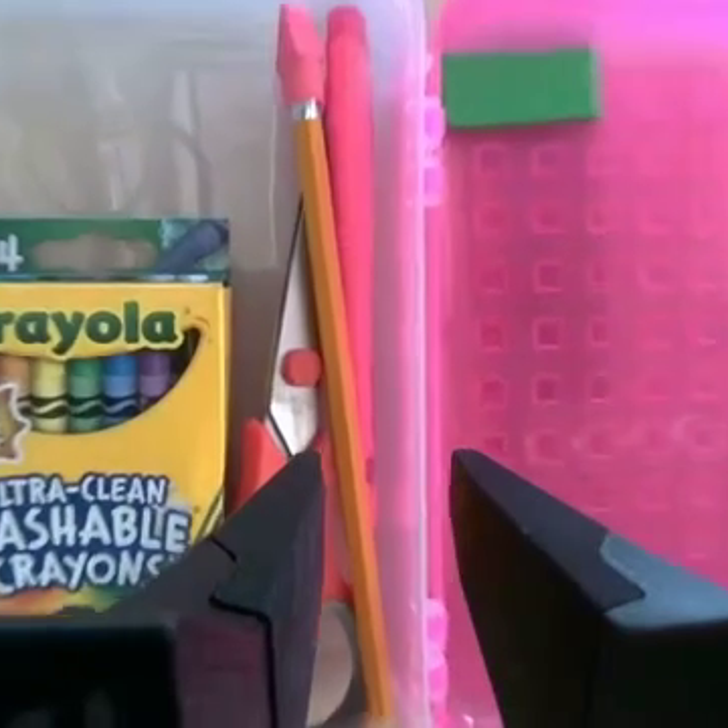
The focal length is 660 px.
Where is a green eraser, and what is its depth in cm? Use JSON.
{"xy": [508, 89], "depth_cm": 18.4}
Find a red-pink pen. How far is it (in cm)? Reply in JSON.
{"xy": [350, 114], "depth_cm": 16.4}
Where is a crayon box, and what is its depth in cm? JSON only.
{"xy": [67, 373], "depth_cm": 15.0}
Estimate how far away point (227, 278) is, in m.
0.167
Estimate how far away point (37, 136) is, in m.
0.175
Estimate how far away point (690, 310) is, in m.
0.204
